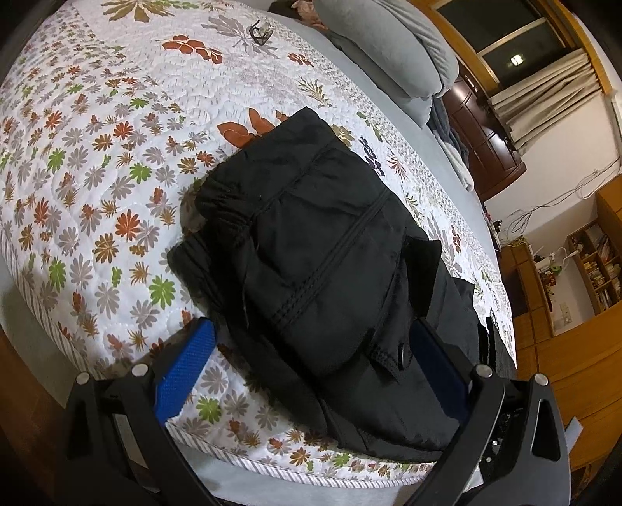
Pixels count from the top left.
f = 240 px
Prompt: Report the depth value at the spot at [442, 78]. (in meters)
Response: About 0.750 m from the camera.

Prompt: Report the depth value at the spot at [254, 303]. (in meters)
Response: About 0.097 m from the camera.

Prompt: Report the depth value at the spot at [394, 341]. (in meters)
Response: About 0.136 m from the camera.

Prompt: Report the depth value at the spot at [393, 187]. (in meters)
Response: About 0.403 m from the camera.

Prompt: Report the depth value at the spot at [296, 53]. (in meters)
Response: About 0.398 m from the camera.

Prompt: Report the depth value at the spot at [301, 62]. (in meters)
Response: About 0.386 m from the camera.

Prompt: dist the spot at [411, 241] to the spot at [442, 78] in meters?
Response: About 1.099 m.

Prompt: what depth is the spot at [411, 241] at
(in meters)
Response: That's 0.192 m.

